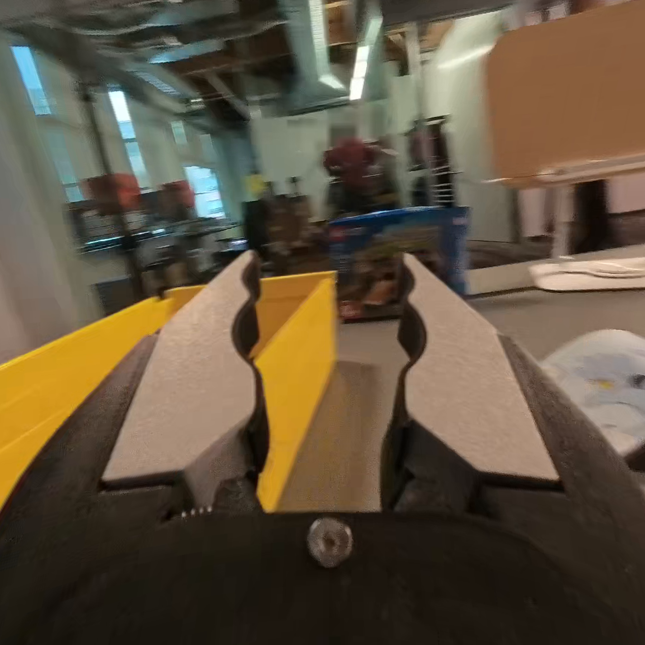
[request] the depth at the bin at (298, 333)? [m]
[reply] Roughly 0.28 m.
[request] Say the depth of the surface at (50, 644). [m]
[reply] Depth: 0.05 m.
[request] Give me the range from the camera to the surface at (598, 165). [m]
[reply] 0.46 m or so.
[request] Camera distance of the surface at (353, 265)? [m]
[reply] Depth: 0.51 m.
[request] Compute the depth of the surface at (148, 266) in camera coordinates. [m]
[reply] It's roughly 4.03 m from the lens.
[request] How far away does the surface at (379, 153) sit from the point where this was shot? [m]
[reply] 4.69 m or so.
